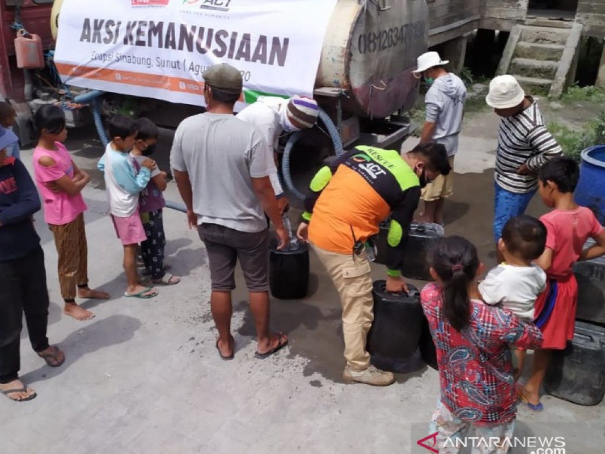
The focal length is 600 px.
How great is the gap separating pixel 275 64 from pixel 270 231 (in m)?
1.54

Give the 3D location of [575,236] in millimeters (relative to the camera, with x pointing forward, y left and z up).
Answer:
(3077, -1394, -48)

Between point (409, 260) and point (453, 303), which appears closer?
point (453, 303)

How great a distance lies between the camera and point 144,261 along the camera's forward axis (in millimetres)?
4757

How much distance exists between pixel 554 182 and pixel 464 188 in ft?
11.8

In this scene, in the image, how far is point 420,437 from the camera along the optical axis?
324 cm

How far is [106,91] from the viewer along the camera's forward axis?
6.78m

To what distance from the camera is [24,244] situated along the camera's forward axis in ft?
10.9

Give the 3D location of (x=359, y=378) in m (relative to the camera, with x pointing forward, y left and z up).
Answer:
(3.62, -0.34, -0.90)

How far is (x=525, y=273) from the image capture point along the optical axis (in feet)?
8.69

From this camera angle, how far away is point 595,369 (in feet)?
10.9

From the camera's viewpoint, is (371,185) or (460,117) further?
(460,117)

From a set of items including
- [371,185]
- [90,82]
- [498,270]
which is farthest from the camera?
[90,82]

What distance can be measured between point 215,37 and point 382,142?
1948mm

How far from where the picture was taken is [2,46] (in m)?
7.28

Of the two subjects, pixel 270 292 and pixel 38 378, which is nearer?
pixel 38 378

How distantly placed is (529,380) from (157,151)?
5.76 metres

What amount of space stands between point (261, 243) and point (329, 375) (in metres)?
0.93

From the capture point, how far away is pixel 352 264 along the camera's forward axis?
3.34 metres

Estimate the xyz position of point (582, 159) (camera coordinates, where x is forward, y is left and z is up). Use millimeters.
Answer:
(4649, -2163, 519)

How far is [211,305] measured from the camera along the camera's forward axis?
383 cm

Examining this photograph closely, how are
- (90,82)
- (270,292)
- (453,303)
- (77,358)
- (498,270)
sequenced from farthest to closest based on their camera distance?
1. (90,82)
2. (270,292)
3. (77,358)
4. (498,270)
5. (453,303)

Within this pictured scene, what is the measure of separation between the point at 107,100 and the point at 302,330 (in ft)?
14.2
